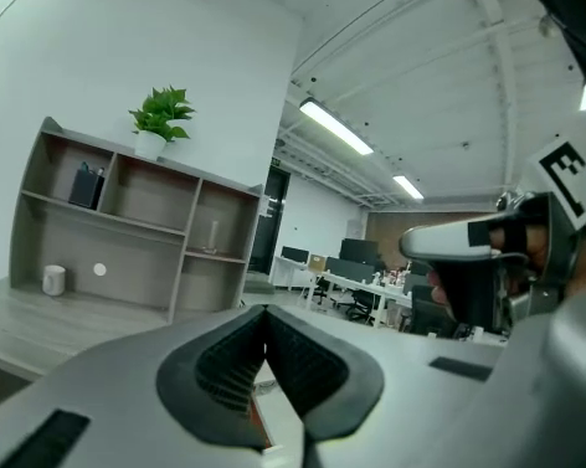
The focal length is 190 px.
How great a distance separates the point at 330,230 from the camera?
4.998 meters

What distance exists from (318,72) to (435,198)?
14.844 ft

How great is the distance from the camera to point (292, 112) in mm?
2231

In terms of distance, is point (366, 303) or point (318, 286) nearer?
point (366, 303)

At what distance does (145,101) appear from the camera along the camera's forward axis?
1.357 feet

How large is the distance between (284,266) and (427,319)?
10.354 feet

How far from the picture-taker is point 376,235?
17.999 feet

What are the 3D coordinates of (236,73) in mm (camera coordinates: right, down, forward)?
(-266, -817, 728)

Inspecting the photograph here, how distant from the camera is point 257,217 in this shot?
0.744 meters

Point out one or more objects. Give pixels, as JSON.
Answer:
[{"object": "desk", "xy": [19, 327]}]

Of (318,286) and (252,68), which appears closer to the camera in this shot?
(252,68)

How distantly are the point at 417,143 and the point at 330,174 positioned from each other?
6.634ft

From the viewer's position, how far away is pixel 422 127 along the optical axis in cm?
209.3

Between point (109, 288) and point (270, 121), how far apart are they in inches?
42.26

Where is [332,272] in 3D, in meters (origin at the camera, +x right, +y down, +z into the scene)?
(0.599, 0.589, 2.867)

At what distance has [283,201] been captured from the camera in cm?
410.0

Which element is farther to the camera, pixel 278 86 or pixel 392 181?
pixel 392 181

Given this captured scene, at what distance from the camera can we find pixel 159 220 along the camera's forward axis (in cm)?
61.4
